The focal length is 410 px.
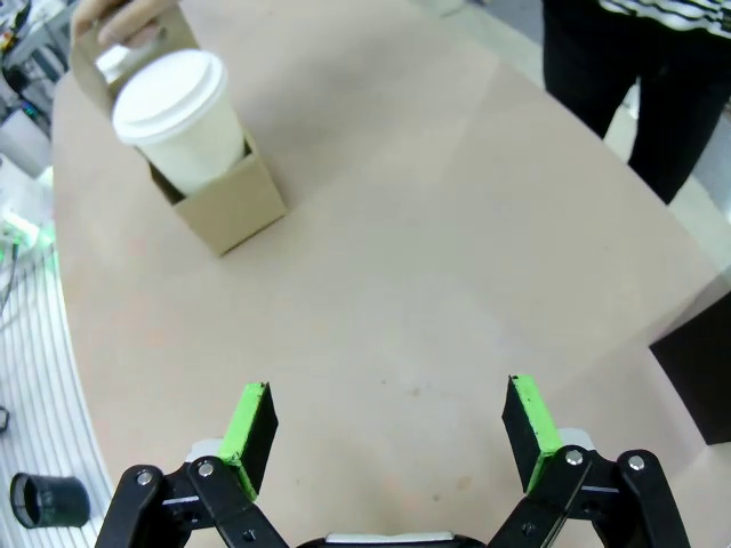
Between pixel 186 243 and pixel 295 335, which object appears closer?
pixel 295 335

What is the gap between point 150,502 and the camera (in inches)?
3.12

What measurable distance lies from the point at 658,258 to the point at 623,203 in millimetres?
64

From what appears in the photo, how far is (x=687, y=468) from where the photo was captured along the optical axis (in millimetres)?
246

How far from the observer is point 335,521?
0.925 ft

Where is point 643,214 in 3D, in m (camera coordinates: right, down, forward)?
(0.271, -0.067, 0.339)

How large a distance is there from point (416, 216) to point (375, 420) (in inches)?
7.15

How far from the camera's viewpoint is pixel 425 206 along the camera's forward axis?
37.5 centimetres

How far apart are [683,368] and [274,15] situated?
0.696m

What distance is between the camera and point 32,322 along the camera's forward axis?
1.904 feet

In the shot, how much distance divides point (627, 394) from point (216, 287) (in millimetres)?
374

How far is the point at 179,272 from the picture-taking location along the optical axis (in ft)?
1.278

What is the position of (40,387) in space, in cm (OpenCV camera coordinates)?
(-54.2, 17.6, 52.9)

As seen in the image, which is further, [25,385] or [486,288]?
[25,385]

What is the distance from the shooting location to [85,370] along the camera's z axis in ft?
1.197

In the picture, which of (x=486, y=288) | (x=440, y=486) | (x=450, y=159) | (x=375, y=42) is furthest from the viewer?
(x=375, y=42)

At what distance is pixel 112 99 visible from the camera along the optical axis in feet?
0.889

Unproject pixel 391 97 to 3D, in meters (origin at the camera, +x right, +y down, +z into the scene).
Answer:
(0.029, -0.208, 0.437)

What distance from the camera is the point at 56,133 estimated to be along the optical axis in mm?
556

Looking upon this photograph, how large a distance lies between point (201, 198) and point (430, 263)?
0.199 meters

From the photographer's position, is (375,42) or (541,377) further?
(375,42)

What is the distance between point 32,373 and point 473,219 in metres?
0.726

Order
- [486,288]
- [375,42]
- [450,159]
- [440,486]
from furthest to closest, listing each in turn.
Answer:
1. [375,42]
2. [450,159]
3. [486,288]
4. [440,486]
